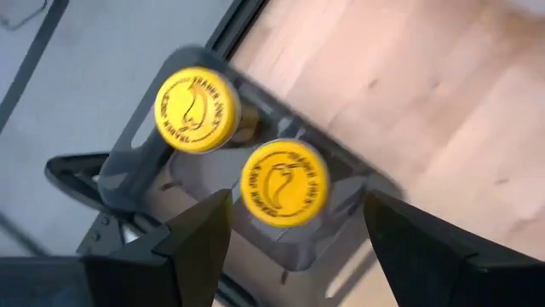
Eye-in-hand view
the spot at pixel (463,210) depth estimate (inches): 10
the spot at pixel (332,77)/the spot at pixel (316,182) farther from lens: spot at pixel (332,77)
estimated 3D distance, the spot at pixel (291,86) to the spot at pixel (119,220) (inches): 8
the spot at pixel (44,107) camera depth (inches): 50
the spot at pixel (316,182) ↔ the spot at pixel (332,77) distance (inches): 5
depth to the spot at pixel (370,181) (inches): 10
